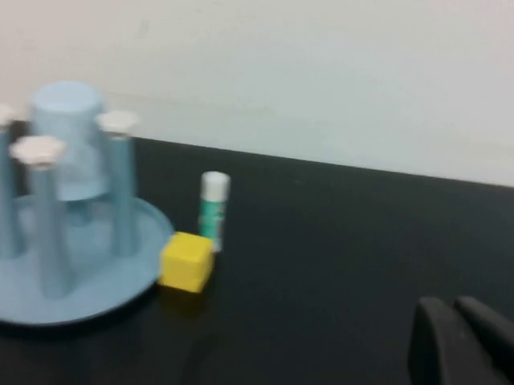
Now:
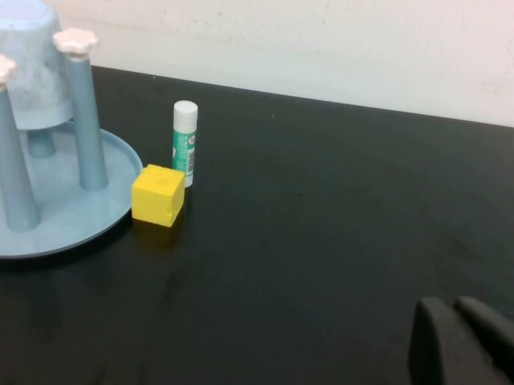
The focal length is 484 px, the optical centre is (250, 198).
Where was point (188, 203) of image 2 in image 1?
[215, 269]
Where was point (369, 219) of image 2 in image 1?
[393, 288]
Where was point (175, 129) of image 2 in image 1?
[204, 198]
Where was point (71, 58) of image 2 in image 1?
[112, 138]
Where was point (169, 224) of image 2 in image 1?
[197, 290]
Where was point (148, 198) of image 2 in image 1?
[177, 265]
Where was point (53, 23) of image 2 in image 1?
[98, 107]
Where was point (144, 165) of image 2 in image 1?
[173, 232]
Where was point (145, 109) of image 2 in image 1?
[176, 177]
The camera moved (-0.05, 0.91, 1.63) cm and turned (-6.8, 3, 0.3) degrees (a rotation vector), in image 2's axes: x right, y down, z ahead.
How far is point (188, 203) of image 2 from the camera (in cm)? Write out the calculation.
In image 1: (215, 269)
Lens distortion: small
Without the rotation = (215, 269) rotated by (6.8, -3, -0.3) degrees = (190, 212)
Parallax in y = 212 - 203 = 9 px, too small to triangulate
Depth by eye: about 43.9 cm
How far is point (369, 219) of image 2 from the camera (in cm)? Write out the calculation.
In image 1: (393, 288)
Lens distortion: small
Without the rotation = (393, 288) rotated by (6.8, -3, -0.3) degrees = (364, 228)
Parallax in y = 228 - 219 = 9 px, too small to triangulate
Depth by eye: about 46.2 cm
